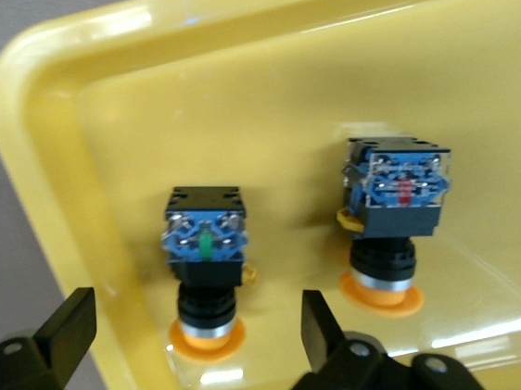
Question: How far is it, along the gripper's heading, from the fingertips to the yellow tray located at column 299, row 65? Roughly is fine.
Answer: Approx. 1 centimetre.

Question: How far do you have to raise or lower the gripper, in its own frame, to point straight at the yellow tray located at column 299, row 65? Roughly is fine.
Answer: Up: 11 centimetres.

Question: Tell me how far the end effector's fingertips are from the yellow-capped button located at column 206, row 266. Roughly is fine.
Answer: Approx. 2 centimetres.

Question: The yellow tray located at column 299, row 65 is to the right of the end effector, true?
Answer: Yes.

